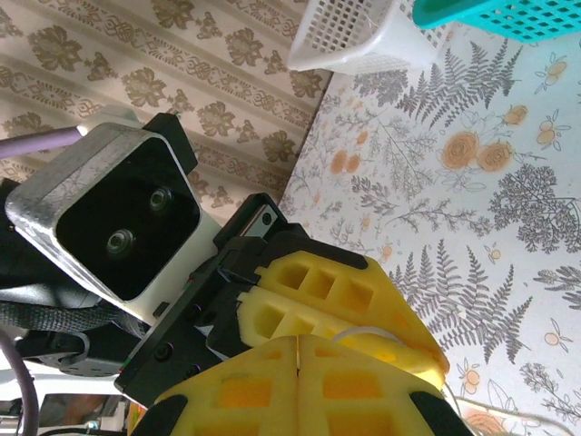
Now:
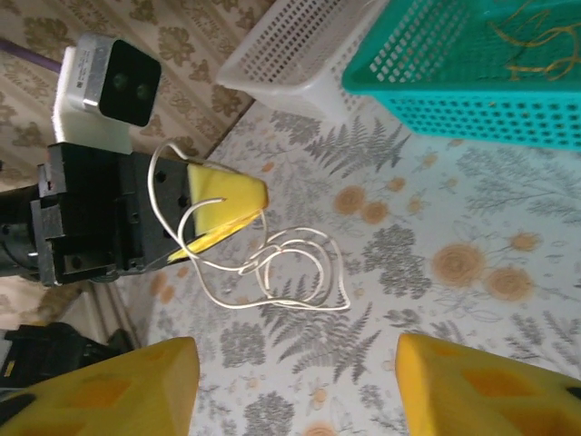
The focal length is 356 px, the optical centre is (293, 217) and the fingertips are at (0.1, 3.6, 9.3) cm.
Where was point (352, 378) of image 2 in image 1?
[508, 356]
